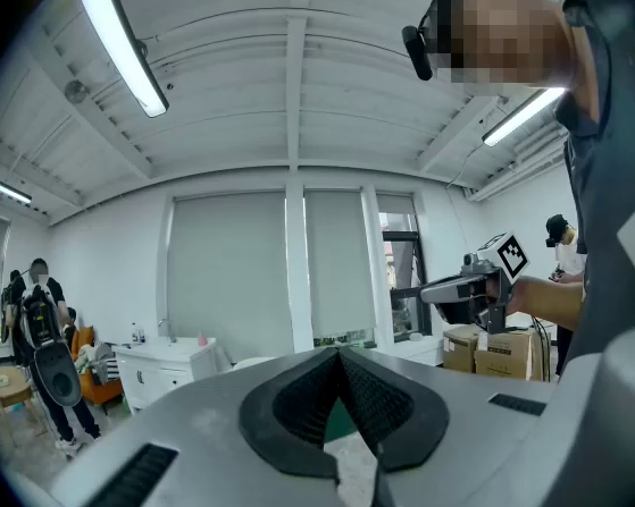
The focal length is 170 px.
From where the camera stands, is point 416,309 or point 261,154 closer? Of point 416,309 and point 261,154, nearest the camera position is point 261,154.
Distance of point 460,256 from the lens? Measured from the camera, point 460,256 is 2.01 meters away.
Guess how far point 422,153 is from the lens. The photo places point 422,153 at a depth of 1.89 meters.
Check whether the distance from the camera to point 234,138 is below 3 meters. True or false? True.
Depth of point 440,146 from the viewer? Point 440,146 sits 1.57 meters from the camera.
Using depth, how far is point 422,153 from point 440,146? The segment joining point 422,153 and point 440,146 has a length of 0.33 meters.
